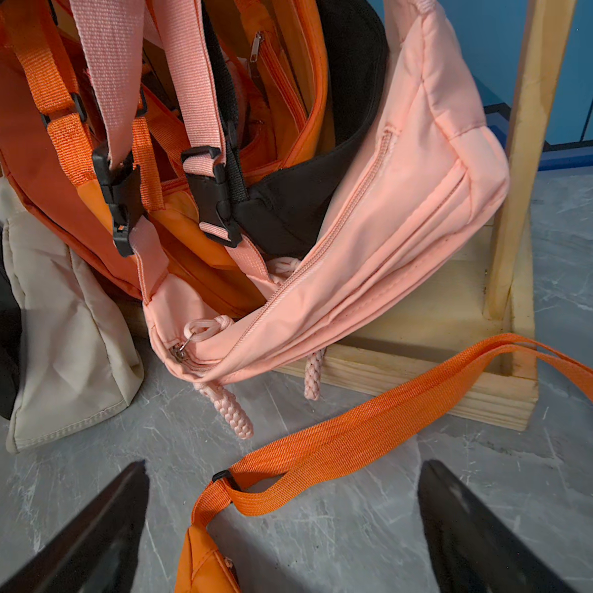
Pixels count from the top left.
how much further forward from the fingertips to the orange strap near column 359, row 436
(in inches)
5.0
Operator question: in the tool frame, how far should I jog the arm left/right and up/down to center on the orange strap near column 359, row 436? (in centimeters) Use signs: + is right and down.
5.8, 12.9
